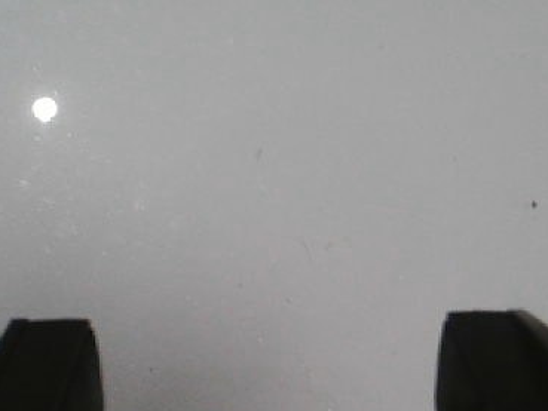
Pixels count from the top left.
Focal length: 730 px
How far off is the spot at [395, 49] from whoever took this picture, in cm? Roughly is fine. 43 cm
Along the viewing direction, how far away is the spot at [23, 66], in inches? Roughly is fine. 16 in
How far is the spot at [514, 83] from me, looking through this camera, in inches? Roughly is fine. 17 in
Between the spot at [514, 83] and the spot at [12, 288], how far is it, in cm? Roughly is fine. 30 cm
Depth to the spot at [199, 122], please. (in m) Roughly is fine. 0.40 m
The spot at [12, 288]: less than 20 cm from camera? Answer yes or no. No
